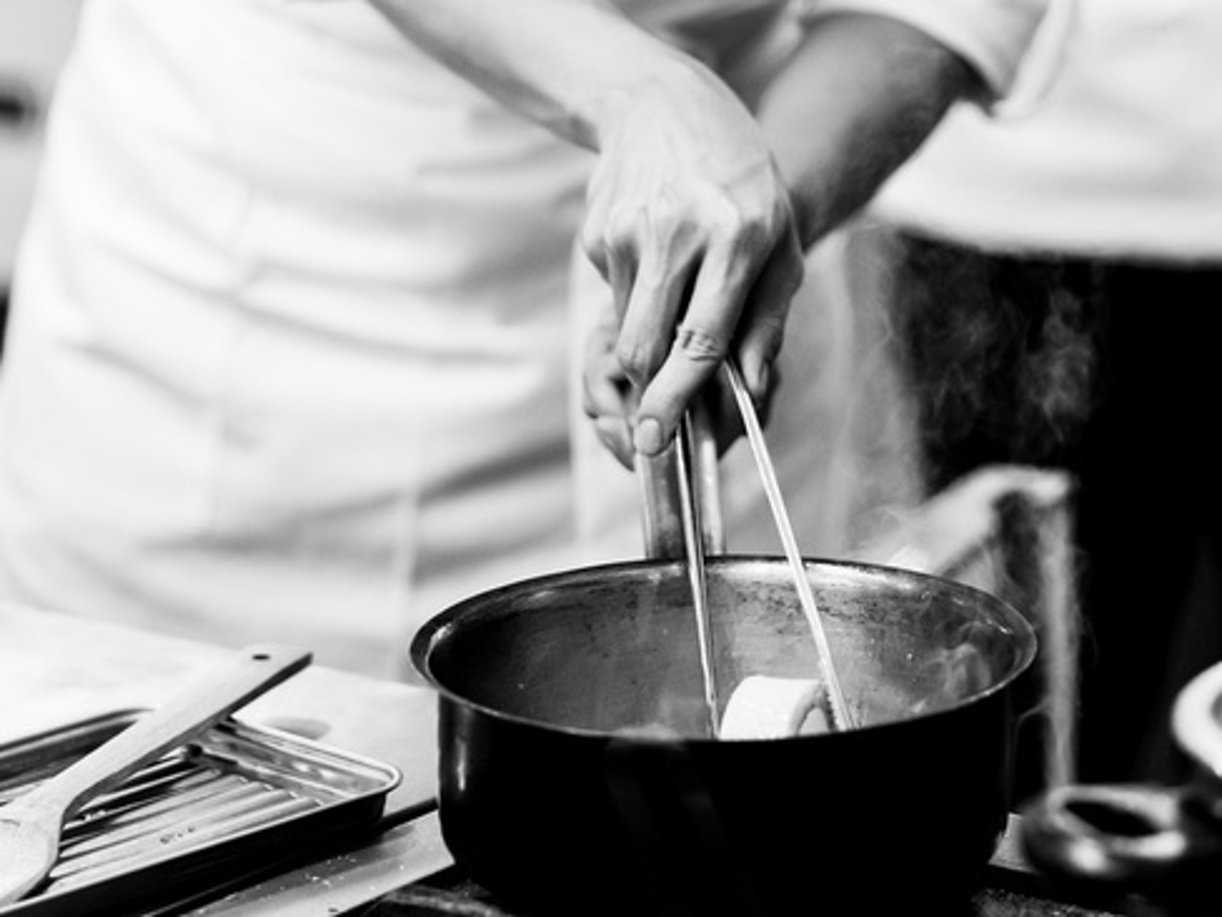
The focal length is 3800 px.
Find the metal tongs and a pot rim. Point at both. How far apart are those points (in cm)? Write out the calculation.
Metal tongs: pixel (702, 534), depth ~ 140.3 cm
Pot rim: pixel (654, 569), depth ~ 139.0 cm
Difference in the image plane ~ 2.1 cm
Depth difference = 140.3 - 139.0 = 1.3 cm
Straight-line distance = sqrt(difference in the image plane**2 + depth difference**2) = sqrt(2.1**2 + 1.3**2) = 2.5 cm
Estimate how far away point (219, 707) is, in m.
1.411
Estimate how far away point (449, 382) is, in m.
1.805
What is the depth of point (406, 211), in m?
1.804
